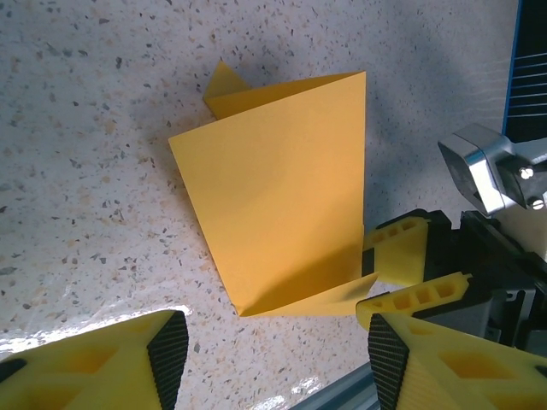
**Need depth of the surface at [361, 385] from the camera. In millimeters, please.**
It's roughly 295 millimeters from the lens.

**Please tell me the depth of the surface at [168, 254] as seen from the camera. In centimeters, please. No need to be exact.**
15 centimeters, roughly.

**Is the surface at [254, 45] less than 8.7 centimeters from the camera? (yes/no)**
no

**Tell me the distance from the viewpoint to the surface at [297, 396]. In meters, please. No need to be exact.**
0.23 meters, roughly.

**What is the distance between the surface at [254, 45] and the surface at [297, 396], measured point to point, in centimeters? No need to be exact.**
Close to 22 centimeters.

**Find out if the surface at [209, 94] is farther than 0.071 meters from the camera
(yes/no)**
yes

